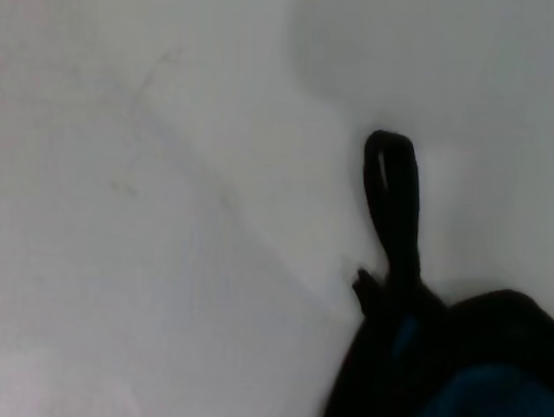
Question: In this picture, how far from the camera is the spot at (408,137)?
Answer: 7 in

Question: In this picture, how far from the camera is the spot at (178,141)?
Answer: 7 in

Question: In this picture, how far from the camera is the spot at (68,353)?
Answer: 7 in

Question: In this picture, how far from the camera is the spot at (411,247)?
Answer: 8 in

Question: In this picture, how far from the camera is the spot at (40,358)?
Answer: 7 in

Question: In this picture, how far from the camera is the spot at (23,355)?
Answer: 7 in

